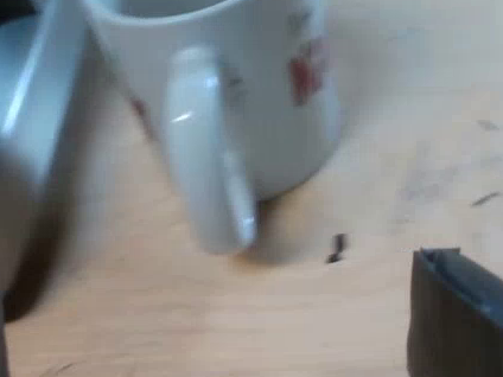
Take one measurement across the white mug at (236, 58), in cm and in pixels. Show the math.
Real size ≈ 7.6 cm
Edge pixels: (136, 108), (323, 15)
Size in the image = √((323 - 136)² + (108 - 15)²) = 209 px
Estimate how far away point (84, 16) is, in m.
0.370
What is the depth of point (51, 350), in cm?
27.1
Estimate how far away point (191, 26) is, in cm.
23.0
